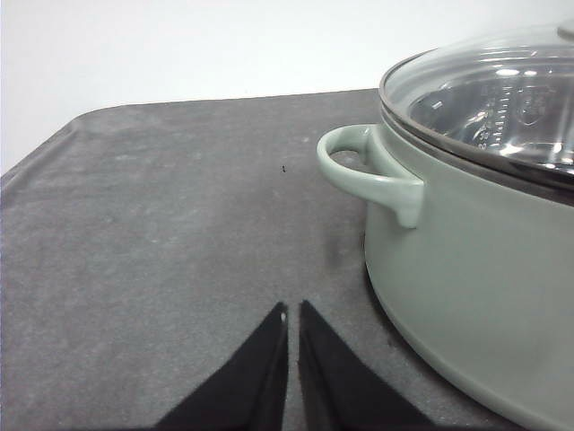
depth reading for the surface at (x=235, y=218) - 397 mm
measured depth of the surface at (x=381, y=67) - 706 mm
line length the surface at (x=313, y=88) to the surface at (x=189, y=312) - 528 mm
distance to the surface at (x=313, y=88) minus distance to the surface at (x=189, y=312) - 426 mm
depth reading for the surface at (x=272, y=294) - 305 mm
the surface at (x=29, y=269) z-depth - 349 mm
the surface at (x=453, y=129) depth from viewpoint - 295 mm
